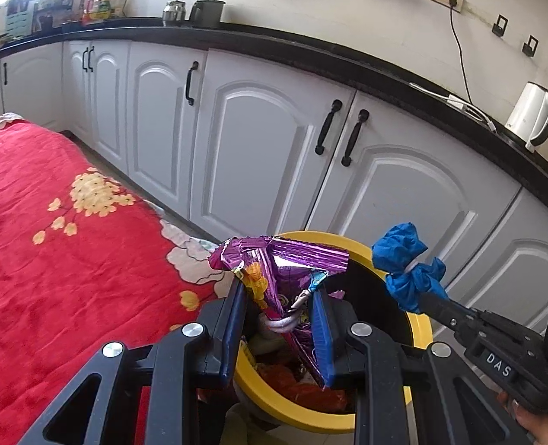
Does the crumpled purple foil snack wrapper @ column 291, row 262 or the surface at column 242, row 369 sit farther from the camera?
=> The surface at column 242, row 369 lies farther out.
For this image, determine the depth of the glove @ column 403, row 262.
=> 19.4 centimeters from the camera.
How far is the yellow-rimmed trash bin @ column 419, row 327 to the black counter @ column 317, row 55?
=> It comes to 49.5 centimeters.
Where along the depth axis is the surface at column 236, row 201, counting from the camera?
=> Close to 76.1 centimeters.
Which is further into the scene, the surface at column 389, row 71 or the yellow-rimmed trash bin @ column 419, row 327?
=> I think the surface at column 389, row 71.
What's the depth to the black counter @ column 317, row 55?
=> Looks like 43.8 centimeters.
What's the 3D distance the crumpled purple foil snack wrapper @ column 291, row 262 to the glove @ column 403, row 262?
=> approx 13.1 centimeters
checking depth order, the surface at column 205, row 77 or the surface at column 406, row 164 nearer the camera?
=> The surface at column 406, row 164 is closer.
